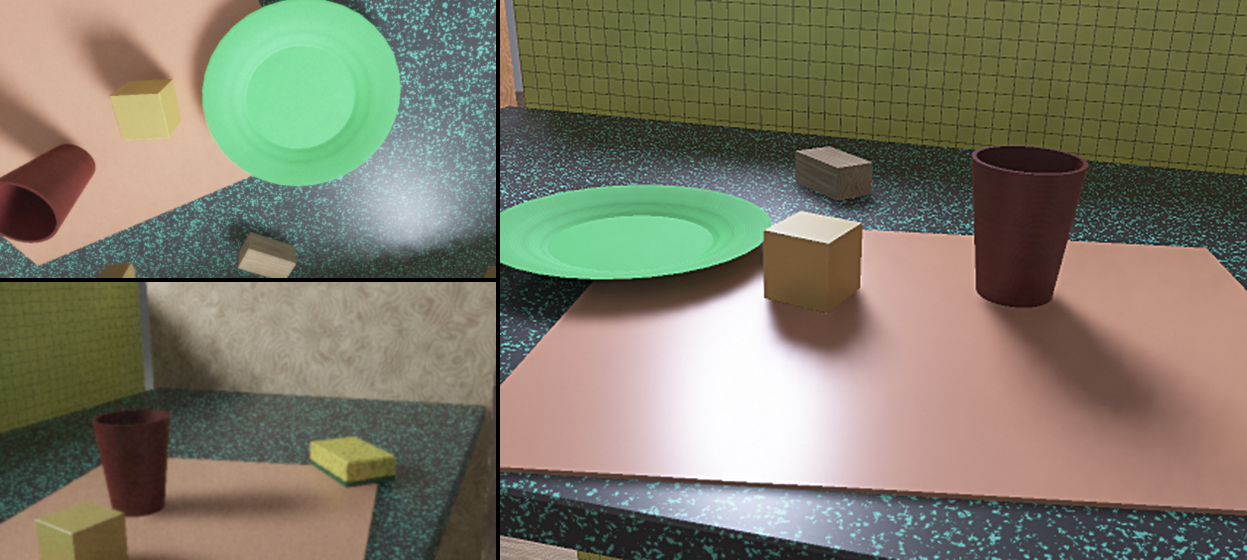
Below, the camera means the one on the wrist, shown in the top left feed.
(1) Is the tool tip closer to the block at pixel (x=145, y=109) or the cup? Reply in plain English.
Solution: The block sits closer.
